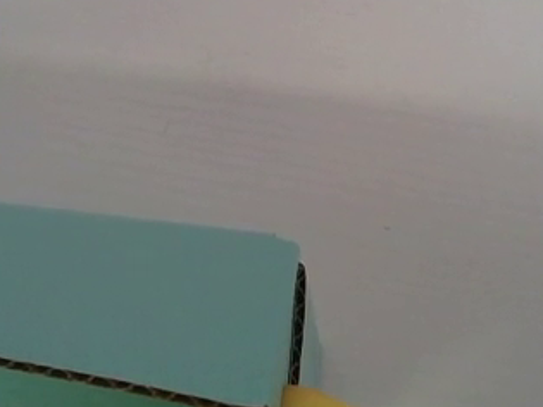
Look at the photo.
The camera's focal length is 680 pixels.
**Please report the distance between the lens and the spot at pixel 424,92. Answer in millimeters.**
Approx. 214 mm.

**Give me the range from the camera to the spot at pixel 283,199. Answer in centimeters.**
Approx. 20.8 cm.

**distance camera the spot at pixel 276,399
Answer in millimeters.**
Approx. 81 mm.

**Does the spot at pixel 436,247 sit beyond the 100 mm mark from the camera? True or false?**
True.

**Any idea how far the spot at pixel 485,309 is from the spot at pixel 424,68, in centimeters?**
Approx. 7.8 cm.

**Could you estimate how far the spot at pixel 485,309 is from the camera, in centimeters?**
Approx. 19.4 cm.

